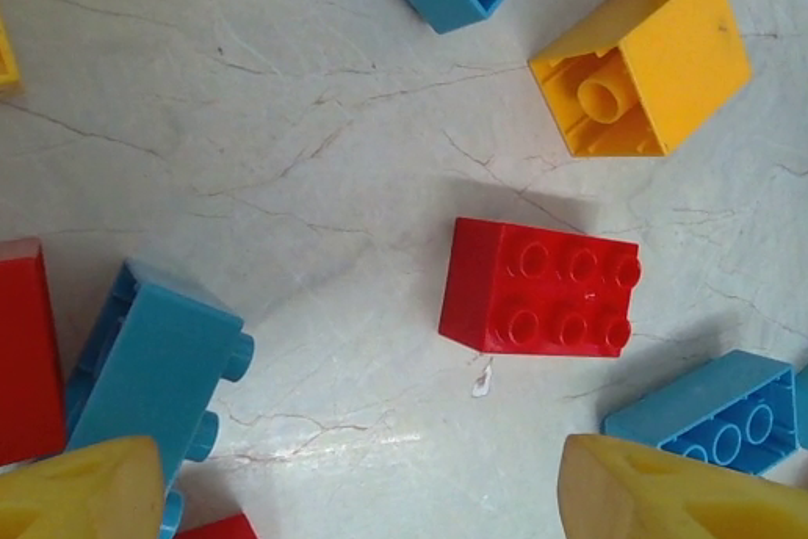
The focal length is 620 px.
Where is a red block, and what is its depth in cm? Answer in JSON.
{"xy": [531, 290], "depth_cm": 15.1}
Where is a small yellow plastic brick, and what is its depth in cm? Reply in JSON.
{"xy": [647, 69], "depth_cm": 14.3}
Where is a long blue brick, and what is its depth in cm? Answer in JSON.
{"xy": [727, 414], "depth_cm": 19.2}
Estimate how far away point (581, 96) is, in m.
0.16
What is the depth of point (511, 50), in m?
0.16
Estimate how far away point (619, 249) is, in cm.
16.3
